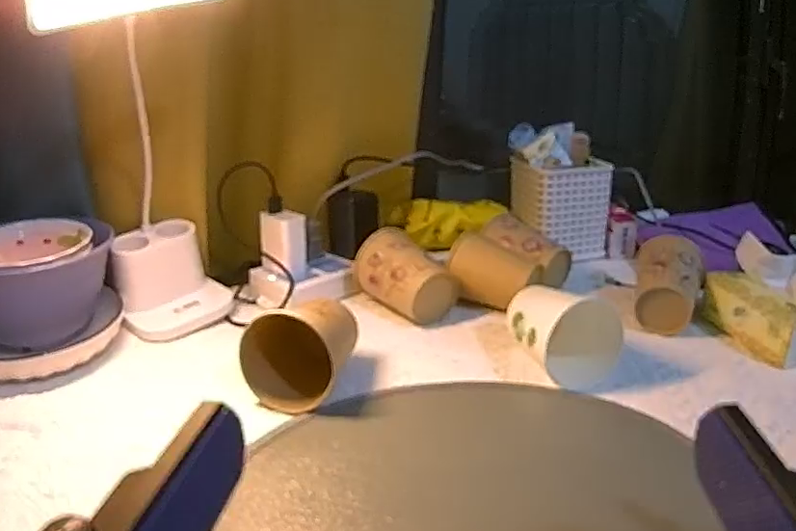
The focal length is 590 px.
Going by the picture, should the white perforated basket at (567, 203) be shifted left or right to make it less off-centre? Left
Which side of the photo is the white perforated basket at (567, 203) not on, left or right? Left
